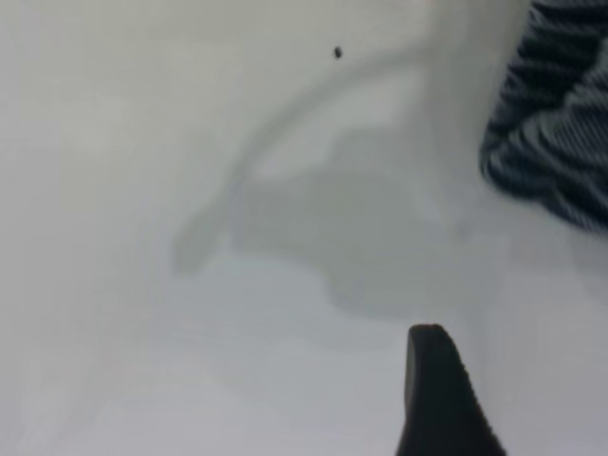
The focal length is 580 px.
### Camera distance of the point at (226, 52)?
237 millimetres

### Looking at this photo, what's the depth of the point at (517, 437)?
268 millimetres

### Could you figure out which of the point at (192, 323) and the point at (412, 73) is farther away?
the point at (192, 323)

### how far away is the point at (300, 423) from the camera in this shot
277 millimetres

### The point at (431, 355) — depth?
110 millimetres

### I need to know: is the point at (98, 138) over 200 millimetres from the camera?
yes

### What's the spatial distance between the point at (431, 355) and the point at (517, 437)?
187 millimetres

### Can you estimate how far the point at (226, 52) is from the point at (192, 323)?
121 millimetres

